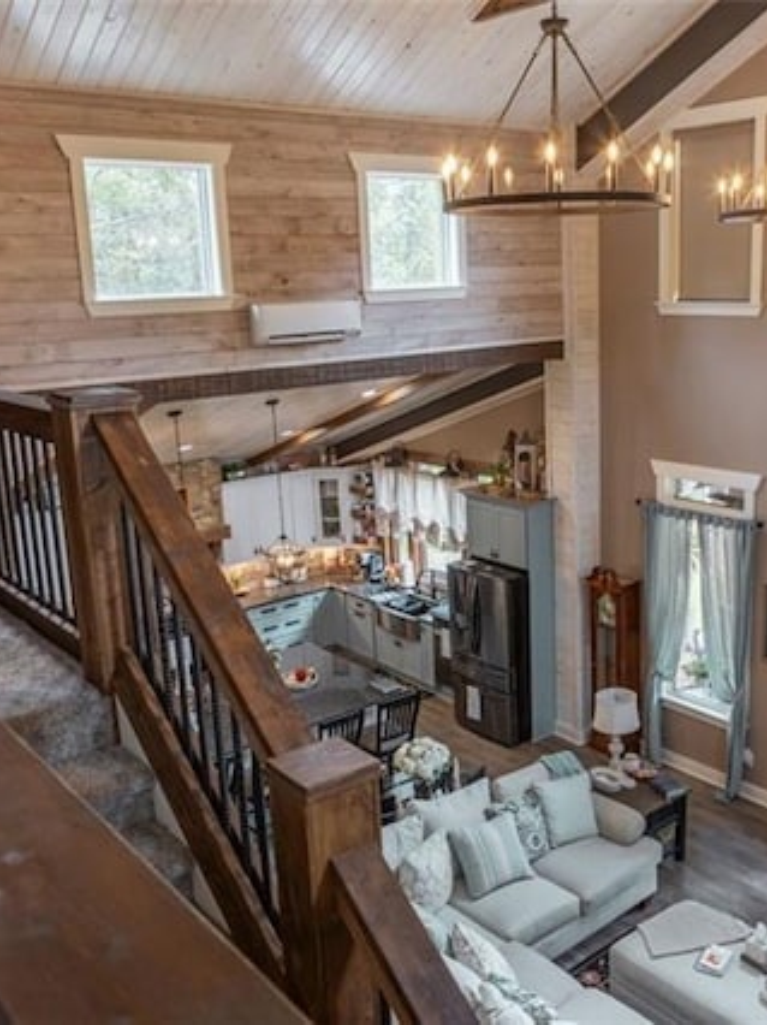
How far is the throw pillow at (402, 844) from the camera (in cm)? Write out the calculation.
Endpoints: (419, 816), (383, 854)
Real size ≈ 32.8 cm
Apparent size = √((419 − 383)² + (854 − 816)²) = 52 px
Focal length ≈ 1010 px
Depth = focal length × real size / apparent size = 1010 × 32.8 / 52 = 637.1 cm
